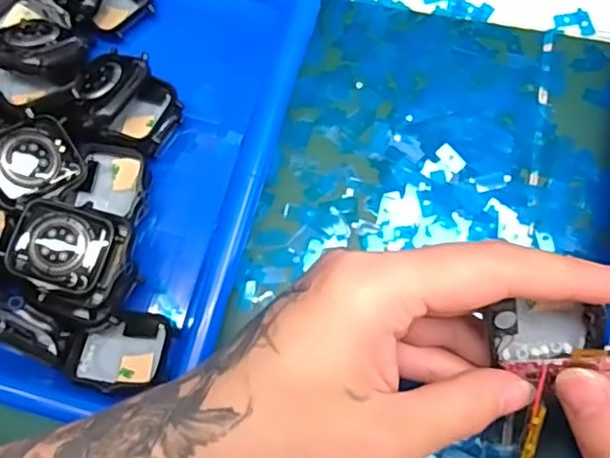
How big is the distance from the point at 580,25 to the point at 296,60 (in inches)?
6.29

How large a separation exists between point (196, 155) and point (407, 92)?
116 mm

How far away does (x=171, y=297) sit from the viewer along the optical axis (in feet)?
0.986

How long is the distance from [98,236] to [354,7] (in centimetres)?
18.6

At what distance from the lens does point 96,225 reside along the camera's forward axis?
27.6 cm

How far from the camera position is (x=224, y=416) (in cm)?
18.5

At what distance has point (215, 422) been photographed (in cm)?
18.5

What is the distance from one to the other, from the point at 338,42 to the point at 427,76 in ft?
0.170

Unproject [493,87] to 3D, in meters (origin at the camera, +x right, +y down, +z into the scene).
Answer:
(0.100, -0.075, 0.330)

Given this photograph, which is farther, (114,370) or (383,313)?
(114,370)

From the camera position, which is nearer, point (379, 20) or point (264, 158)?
point (264, 158)

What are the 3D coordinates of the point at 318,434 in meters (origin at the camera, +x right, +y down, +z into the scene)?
(0.004, 0.060, 0.181)

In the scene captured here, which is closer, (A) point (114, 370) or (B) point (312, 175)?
(A) point (114, 370)

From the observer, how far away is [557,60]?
13.12 inches

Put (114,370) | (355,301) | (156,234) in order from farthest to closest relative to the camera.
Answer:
(156,234) > (114,370) > (355,301)

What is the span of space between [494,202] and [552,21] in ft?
0.363

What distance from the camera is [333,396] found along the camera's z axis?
0.595 feet

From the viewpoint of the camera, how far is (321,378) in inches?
7.11

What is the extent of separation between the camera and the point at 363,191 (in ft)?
1.041

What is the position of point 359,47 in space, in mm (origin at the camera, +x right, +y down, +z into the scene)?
(30, -99, 339)

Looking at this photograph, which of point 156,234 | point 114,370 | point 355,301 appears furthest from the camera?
point 156,234

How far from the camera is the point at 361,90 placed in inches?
13.05

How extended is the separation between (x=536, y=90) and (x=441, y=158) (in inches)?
2.58
